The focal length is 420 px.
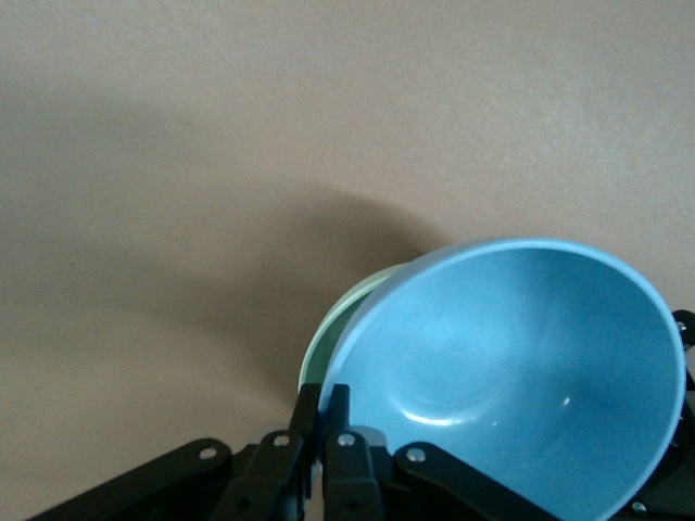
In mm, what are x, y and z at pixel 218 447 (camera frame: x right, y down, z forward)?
(-36, 49, 113)

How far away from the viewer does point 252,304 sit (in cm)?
24.5

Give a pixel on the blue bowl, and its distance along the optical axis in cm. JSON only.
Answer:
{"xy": [522, 368], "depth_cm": 19.5}

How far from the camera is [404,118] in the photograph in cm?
21.7

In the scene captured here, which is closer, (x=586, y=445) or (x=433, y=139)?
(x=586, y=445)

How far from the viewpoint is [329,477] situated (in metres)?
0.096

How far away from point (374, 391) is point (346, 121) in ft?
0.442

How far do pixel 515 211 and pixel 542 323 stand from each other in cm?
7.7

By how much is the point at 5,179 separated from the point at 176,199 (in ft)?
0.283

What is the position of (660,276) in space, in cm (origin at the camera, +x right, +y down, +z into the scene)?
(18.8, 0.7, 25.3)

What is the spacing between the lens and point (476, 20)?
0.673 ft

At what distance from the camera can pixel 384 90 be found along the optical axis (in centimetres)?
21.3

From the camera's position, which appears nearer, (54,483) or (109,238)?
(109,238)

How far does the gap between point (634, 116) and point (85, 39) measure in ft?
0.922

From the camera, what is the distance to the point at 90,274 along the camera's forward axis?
0.234 meters

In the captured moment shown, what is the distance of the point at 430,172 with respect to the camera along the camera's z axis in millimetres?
227

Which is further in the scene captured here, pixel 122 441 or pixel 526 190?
pixel 122 441

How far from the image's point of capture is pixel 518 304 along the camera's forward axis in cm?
18.2

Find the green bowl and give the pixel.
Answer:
[328, 339]
